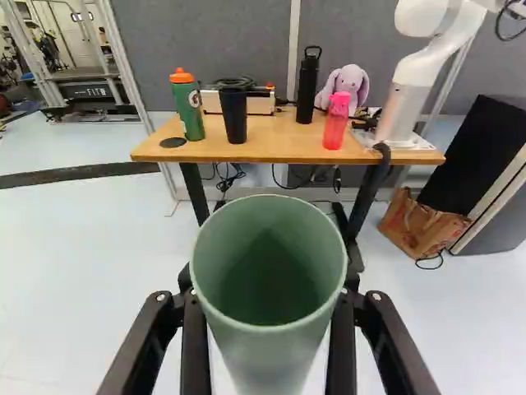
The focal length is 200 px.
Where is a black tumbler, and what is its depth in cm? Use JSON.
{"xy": [235, 114], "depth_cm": 64.8}
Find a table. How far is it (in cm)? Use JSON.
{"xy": [271, 149], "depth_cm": 68.6}
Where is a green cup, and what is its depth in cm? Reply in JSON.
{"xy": [273, 350], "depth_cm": 8.0}
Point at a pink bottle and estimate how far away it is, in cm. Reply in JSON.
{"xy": [335, 123], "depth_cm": 63.2}
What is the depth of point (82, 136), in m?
2.45
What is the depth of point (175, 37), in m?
0.94
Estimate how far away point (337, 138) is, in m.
0.66
